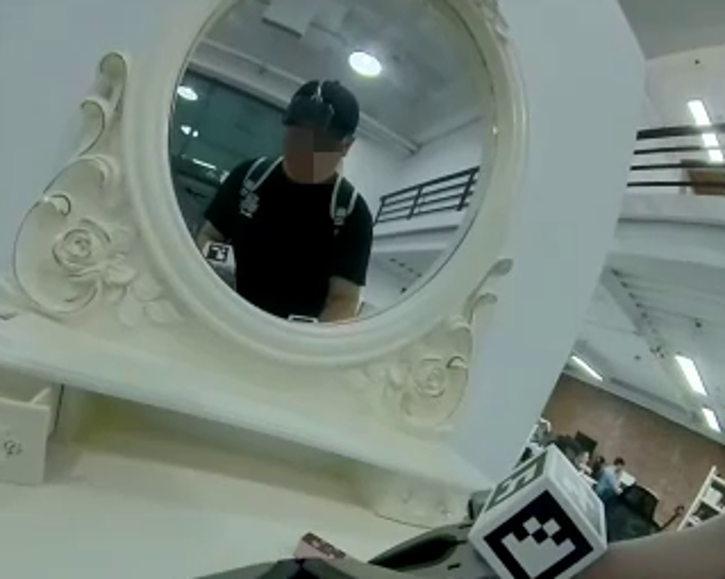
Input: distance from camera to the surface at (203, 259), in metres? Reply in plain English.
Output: The surface at (203, 259) has a depth from the camera of 0.39 m.
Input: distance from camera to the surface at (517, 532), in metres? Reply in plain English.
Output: The surface at (517, 532) has a depth from the camera of 0.18 m.
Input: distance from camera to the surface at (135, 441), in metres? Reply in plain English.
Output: The surface at (135, 441) has a depth from the camera of 0.31 m.
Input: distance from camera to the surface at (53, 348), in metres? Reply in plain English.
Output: The surface at (53, 348) has a depth from the camera of 0.25 m.
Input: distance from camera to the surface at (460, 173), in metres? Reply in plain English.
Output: The surface at (460, 173) has a depth from the camera of 5.88 m.
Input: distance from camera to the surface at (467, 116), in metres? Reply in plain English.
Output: The surface at (467, 116) has a depth from the camera of 5.72 m.
